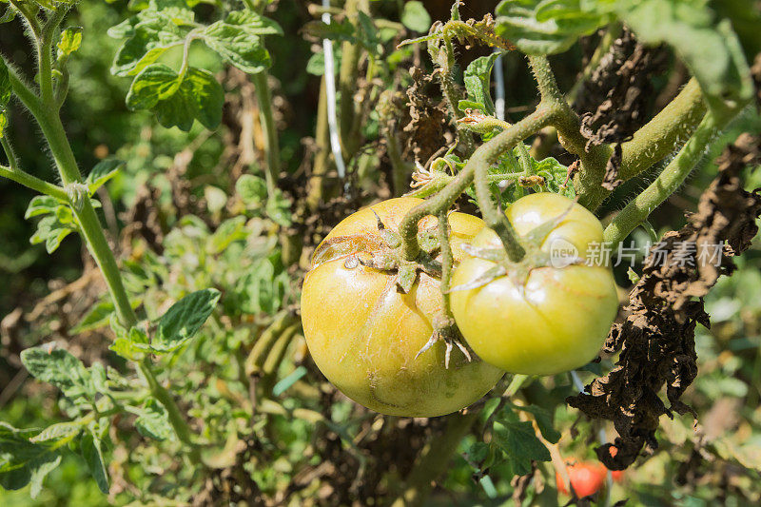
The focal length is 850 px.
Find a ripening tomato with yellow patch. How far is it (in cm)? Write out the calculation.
Location: (387, 318)
Edge pixels: (351, 215), (423, 415)
Size in pixels = √((423 - 351)² + (415 - 215)²) = 213 px
Physical size ≈ 8.3 cm
Depth = focal length × physical size / size in pixels = 850 × 8.3 / 213 = 33.1 cm
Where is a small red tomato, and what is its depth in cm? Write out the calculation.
Location: (583, 477)
Edge pixels: (556, 482), (607, 473)
Size in pixels = √((607 - 556)² + (482 - 473)²) = 52 px
Physical size ≈ 3.5 cm
Depth = focal length × physical size / size in pixels = 850 × 3.5 / 52 = 57.2 cm
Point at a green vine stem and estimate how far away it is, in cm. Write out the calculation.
Location: (467, 176)
Edge pixels: (402, 239), (551, 107)
Size in pixels = √((551 - 402)² + (239 - 107)²) = 199 px
Physical size ≈ 6.8 cm
Depth = focal length × physical size / size in pixels = 850 × 6.8 / 199 = 29.0 cm
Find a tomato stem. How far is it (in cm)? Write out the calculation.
Location: (87, 210)
Edge pixels: (45, 24), (193, 458)
Size in pixels = √((193 - 45)² + (458 - 24)²) = 459 px
Physical size ≈ 21.4 cm
Depth = focal length × physical size / size in pixels = 850 × 21.4 / 459 = 39.6 cm
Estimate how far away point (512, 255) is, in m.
0.28
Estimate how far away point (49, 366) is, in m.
0.44
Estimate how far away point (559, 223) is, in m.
0.29
